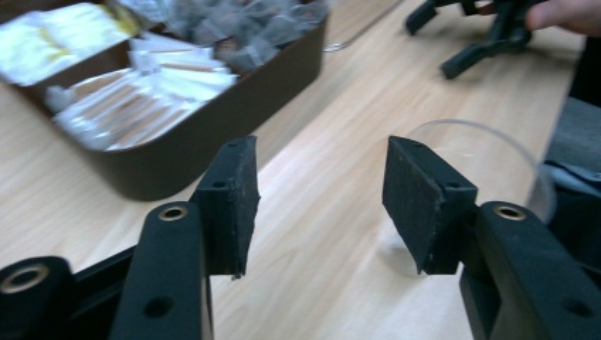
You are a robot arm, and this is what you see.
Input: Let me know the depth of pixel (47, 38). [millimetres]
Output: Measured from the camera, pixel (47, 38) is 294 mm away.
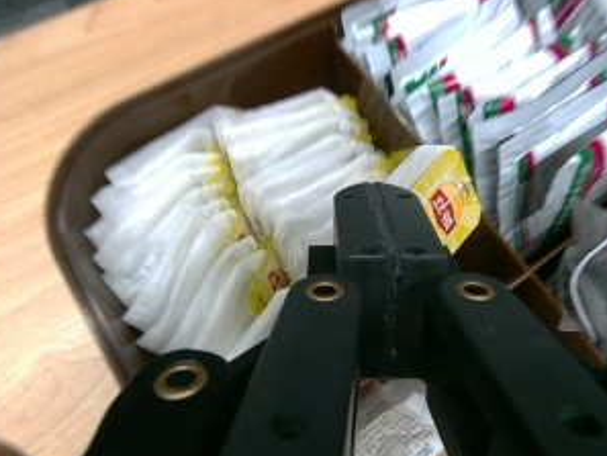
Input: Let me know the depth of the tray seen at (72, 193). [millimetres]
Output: Measured from the camera, the tray seen at (72, 193) is 155 mm away.
